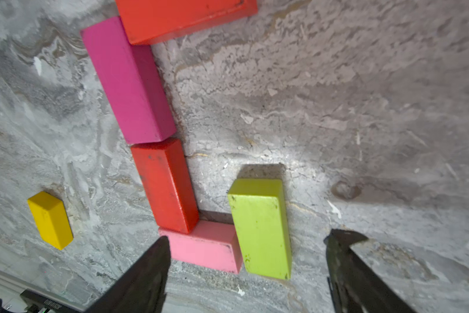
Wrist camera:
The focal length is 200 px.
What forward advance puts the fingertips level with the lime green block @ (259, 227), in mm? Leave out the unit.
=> 16
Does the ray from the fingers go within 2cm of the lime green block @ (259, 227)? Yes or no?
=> Yes.
